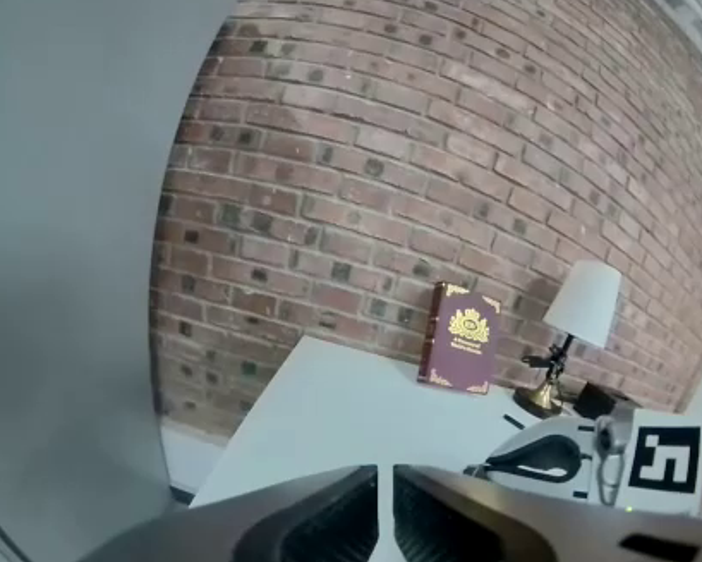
[request] How far off is point <332, 260> from whoever took this picture?
A: 0.290 m B: 0.580 m
[reply] B
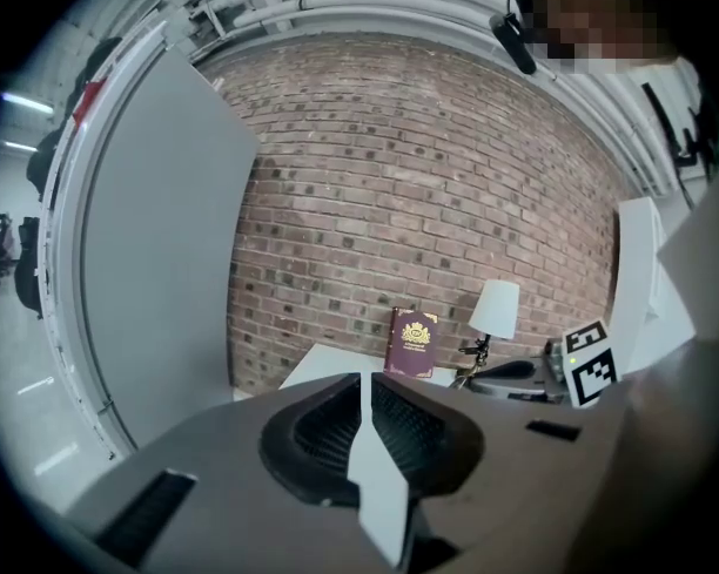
[request] How far off is point <407, 312> from whoever took this picture?
A: 0.586 m B: 0.277 m
[reply] A
